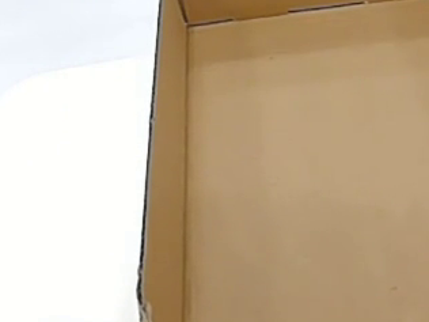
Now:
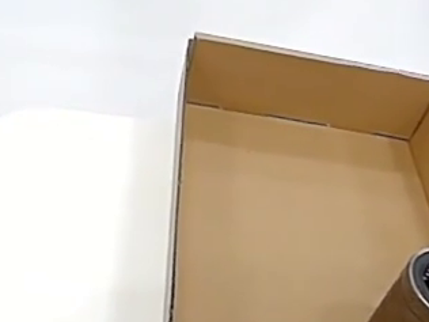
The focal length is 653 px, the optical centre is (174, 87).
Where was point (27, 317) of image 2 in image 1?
[34, 300]
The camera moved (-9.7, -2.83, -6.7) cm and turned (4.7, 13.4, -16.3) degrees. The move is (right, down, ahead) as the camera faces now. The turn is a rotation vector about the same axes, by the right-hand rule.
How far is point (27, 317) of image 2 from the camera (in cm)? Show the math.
Same point in image 1: (34, 300)
Lens distortion: small
Without the rotation = (34, 300) rotated by (-4.7, -13.4, 16.3) degrees = (-215, 306)
Disparity in x = -215 - 27 = -242 px
Pixels from centre = -215 - 174 = -389 px
Depth = (focal length * move right - pixels from centre * move ahead) / disparity = (653 * (-9.7) - (-389) * (-6.7)) / (-242) = (-6334.1 - 2606.3) / (-242) = -8940.4 / (-242) = 36.9 cm
